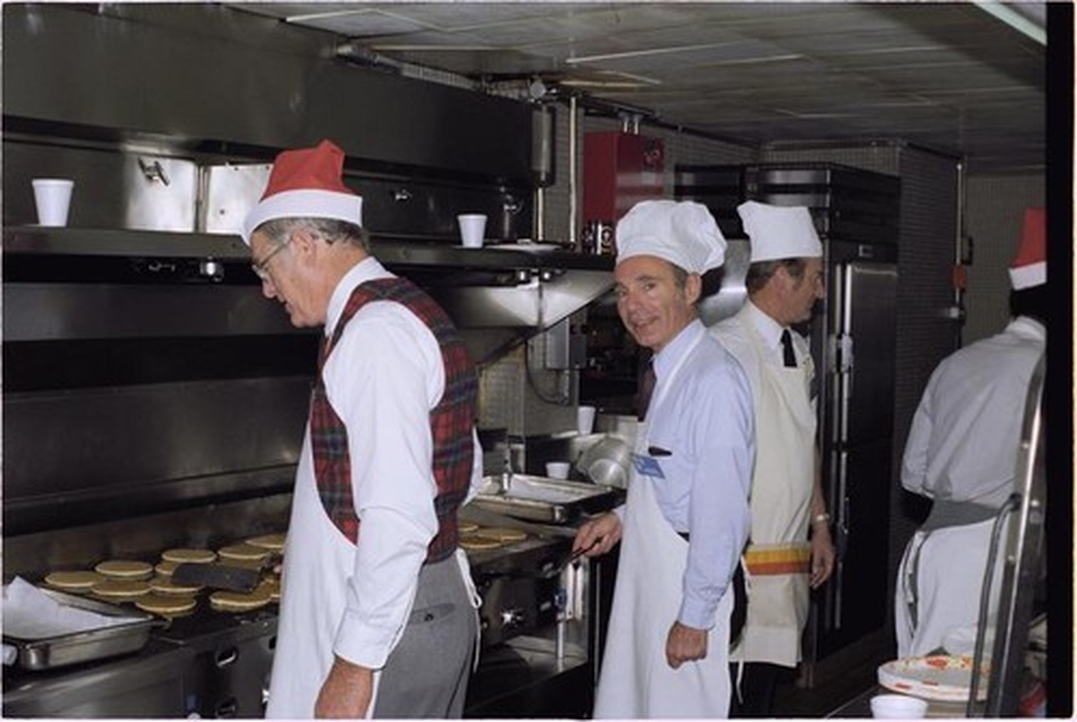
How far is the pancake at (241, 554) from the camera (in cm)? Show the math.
Edges: (218, 550), (271, 556)
Real size ~ 14.2 cm
Size in the image = sqrt((271 - 218)**2 + (556 - 550)**2) = 53 px
Focal length ~ 1410 px
Depth = focal length * real size / size in the image = 1410 * 14.2 / 53 = 377.8 cm
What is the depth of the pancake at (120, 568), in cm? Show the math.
Edges: (94, 568), (153, 570)
Real size ~ 14.8 cm
Size in the image = sqrt((153 - 94)**2 + (570 - 568)**2) = 59 px
Depth = focal length * real size / size in the image = 1410 * 14.8 / 59 = 353.7 cm
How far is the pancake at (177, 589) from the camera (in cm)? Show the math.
Edges: (150, 585), (200, 589)
Real size ~ 12.0 cm
Size in the image = sqrt((200 - 150)**2 + (589 - 585)**2) = 50 px
Depth = focal length * real size / size in the image = 1410 * 12.0 / 50 = 338.4 cm
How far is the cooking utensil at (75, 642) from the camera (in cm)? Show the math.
Edges: (5, 626), (128, 654)
Real size ~ 24.7 cm
Size in the image = sqrt((128 - 5)**2 + (654 - 626)**2) = 126 px
Depth = focal length * real size / size in the image = 1410 * 24.7 / 126 = 276.4 cm
